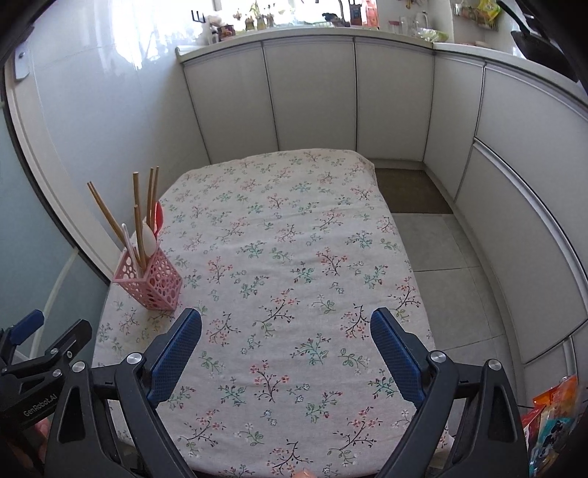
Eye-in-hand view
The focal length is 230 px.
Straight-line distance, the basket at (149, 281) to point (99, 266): 22.5 cm.
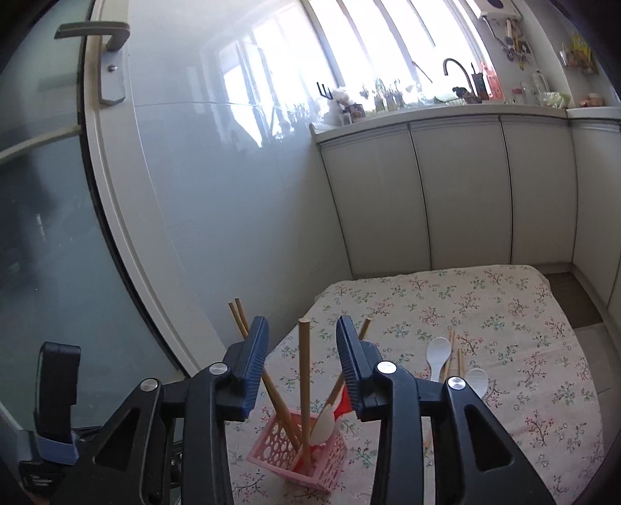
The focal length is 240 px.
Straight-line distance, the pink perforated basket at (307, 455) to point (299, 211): 72.7 cm.
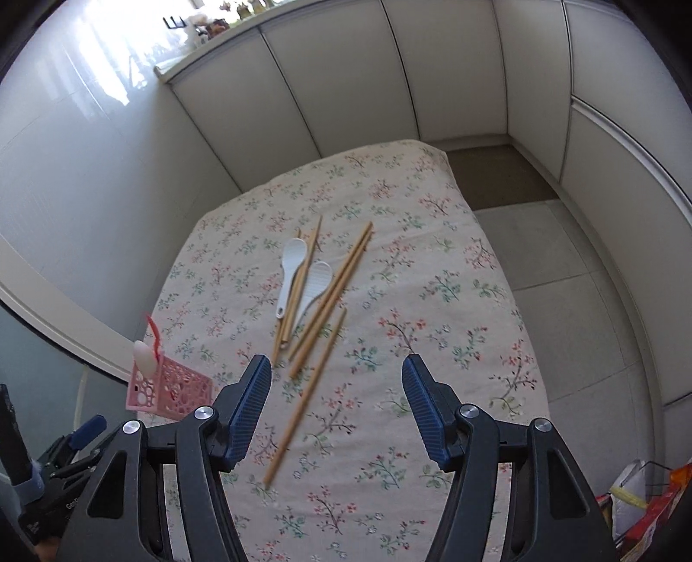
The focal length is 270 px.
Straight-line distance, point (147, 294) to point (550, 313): 104.4 cm.
